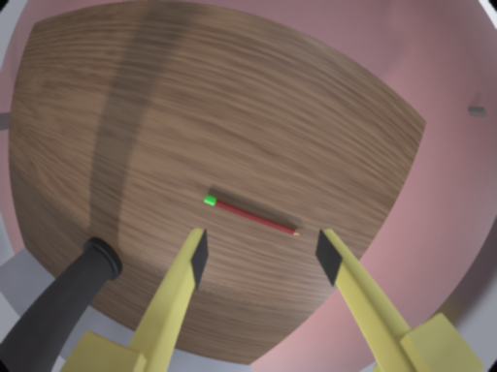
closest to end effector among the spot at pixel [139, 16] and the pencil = pencil
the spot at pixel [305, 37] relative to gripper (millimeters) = right by 58, up by 189 and forward by 108
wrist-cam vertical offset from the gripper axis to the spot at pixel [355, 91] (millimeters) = up by 126
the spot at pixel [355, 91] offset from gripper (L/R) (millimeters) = right by 122
